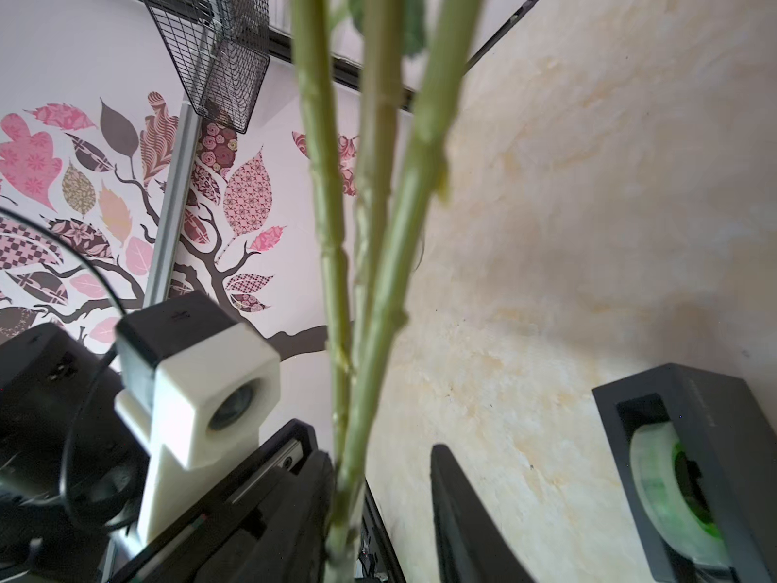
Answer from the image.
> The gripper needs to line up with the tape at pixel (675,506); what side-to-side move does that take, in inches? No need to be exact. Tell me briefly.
Just about 5 in to the right.
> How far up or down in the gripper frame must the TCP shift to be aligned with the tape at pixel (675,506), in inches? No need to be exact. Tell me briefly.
2 in down.
